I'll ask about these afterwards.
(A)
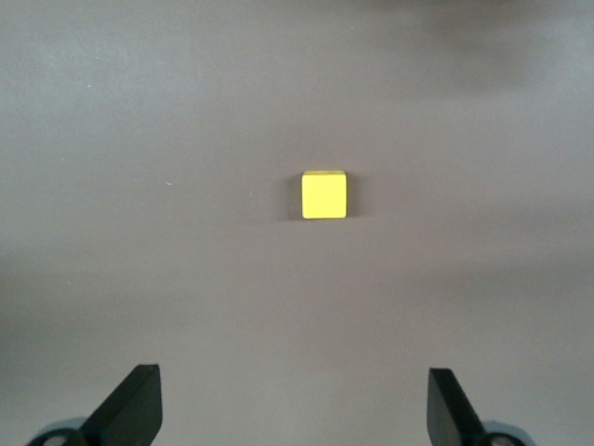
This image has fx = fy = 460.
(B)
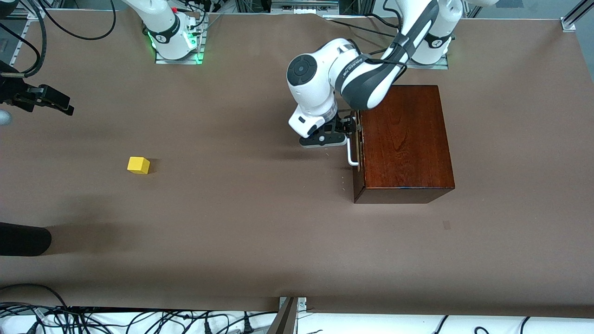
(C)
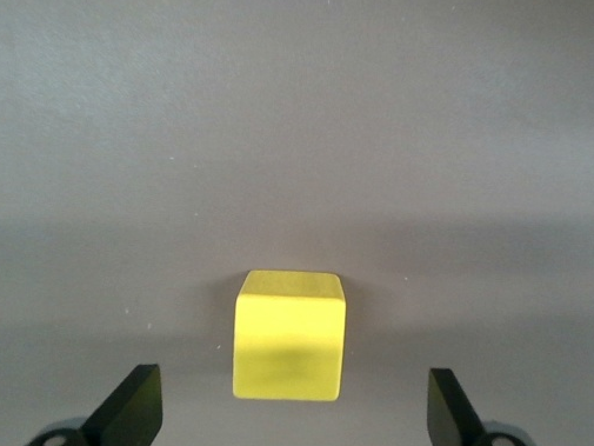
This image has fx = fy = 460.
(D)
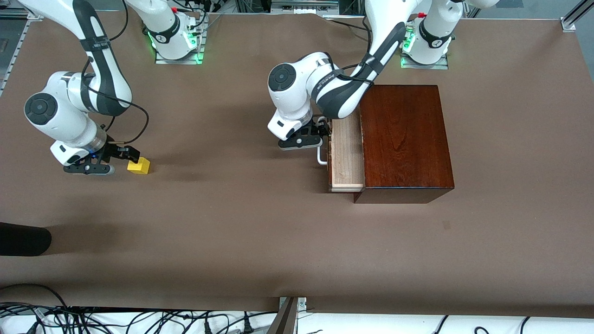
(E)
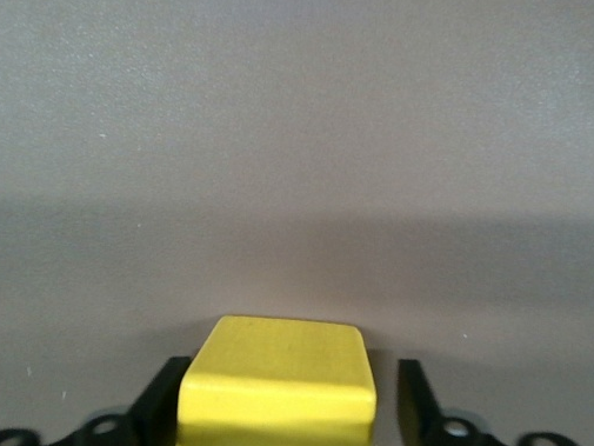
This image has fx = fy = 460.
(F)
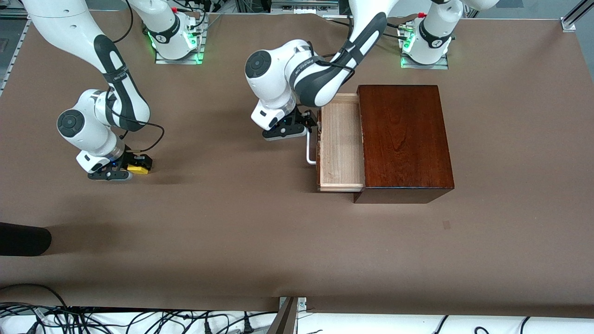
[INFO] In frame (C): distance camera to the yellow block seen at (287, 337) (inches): 8
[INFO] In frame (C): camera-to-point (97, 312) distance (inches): 10
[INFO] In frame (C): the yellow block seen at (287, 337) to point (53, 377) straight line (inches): 6
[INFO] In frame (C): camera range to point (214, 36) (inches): 9
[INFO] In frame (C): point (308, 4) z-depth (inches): 9
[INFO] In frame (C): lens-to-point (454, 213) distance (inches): 10
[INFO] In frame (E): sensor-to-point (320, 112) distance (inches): 6
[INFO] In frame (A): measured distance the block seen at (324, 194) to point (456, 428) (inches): 16
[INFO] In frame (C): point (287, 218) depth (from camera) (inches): 10
